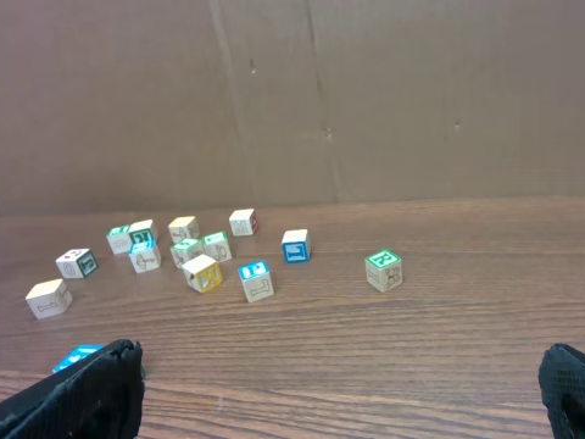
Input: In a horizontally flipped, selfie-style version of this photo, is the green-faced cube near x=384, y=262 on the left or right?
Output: left
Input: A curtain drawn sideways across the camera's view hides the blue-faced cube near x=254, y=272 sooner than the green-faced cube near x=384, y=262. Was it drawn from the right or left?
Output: left
